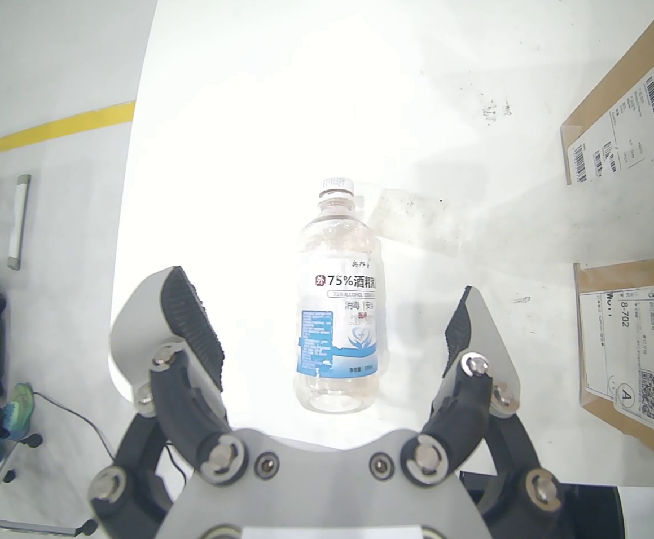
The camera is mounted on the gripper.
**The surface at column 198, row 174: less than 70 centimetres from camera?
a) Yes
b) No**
a)

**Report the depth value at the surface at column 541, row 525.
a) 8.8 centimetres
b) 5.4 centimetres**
b)

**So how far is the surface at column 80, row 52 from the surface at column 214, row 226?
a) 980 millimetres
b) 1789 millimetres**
b)

